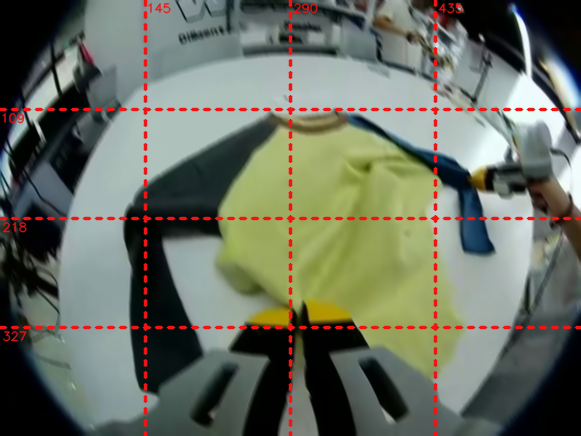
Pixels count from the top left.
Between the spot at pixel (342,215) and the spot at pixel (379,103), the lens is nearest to the spot at pixel (342,215).
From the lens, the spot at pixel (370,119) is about 321 millimeters away.
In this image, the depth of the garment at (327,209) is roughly 179 millimeters.
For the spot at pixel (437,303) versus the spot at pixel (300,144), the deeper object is the spot at pixel (300,144).
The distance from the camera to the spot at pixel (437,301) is 140 millimeters.
